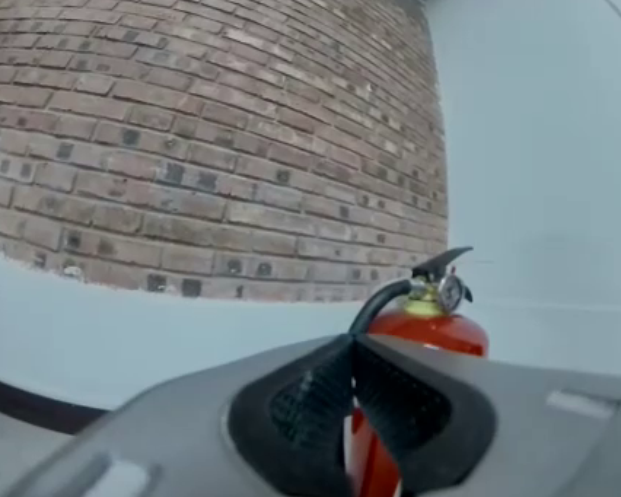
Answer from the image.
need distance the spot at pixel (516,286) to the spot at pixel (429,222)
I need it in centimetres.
42.6 centimetres
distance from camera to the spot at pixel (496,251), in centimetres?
67.8 centimetres
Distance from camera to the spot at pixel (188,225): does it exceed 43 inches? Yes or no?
No
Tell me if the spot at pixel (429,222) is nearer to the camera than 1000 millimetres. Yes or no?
Yes
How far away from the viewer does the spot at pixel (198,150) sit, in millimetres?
462 millimetres
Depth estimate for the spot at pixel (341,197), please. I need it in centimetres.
63.2 centimetres
